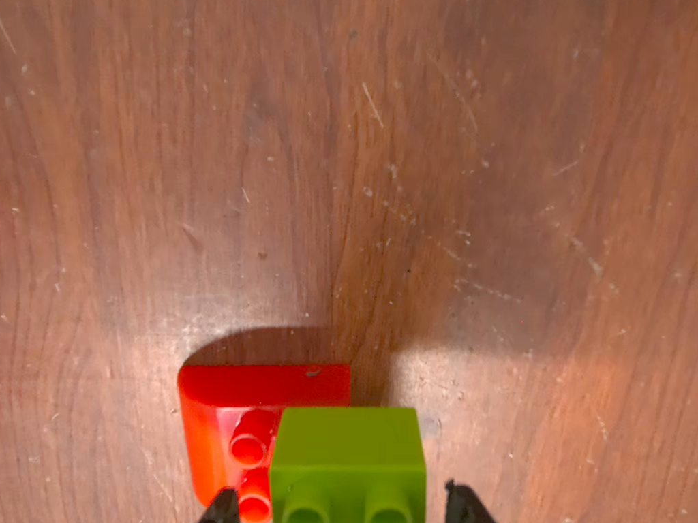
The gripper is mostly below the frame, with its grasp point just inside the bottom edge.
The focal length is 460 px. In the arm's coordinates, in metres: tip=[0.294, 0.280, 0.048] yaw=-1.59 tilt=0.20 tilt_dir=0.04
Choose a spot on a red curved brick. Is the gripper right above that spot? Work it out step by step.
Red curved brick: at (227, 413)
Where the gripper would land: (351, 516)
Gap right in the image ~ -0.031 m
Gap up in the image ~ 0.008 m
Image right, in the arm's axes = (cos(yaw), sin(yaw)) = (cos(-1.59), sin(-1.59)) = (-0.019, -1.000)
Image up, in the arm's axes = (-sin(yaw), cos(yaw)) = (1.000, -0.019)
Move = gap right * image right + gap up * image up = -0.031 * (-0.019, -1.000) + 0.008 * (1.000, -0.019) = (0.009, 0.031) m
New position = tip + move = (0.294, 0.280) + (0.009, 0.031) = (0.303, 0.311) m
Distance to move = sqrt(0.009**2 + 0.031**2) = 0.032 m
Lined up (within 0.02 m)? 0.032 >= 0.02, so no
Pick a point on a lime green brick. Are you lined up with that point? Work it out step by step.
Lime green brick: at (347, 490)
Where the gripper would land: (351, 516)
Gap right in the image ~ -0.001 m
Gap up in the image ~ 0.010 m
Image right, in the arm's axes = (cos(yaw), sin(yaw)) = (cos(-1.59), sin(-1.59)) = (-0.019, -1.000)
Image up, in the arm's axes = (-sin(yaw), cos(yaw)) = (1.000, -0.019)
Move = gap right * image right + gap up * image up = -0.001 * (-0.019, -1.000) + 0.010 * (1.000, -0.019) = (0.010, 0.001) m
New position = tip + move = (0.294, 0.280) + (0.010, 0.001) = (0.304, 0.281) m
Distance to move = sqrt(0.010**2 + 0.001**2) = 0.010 m
Lined up (within 0.02 m)? 0.010 < 0.02, so yes
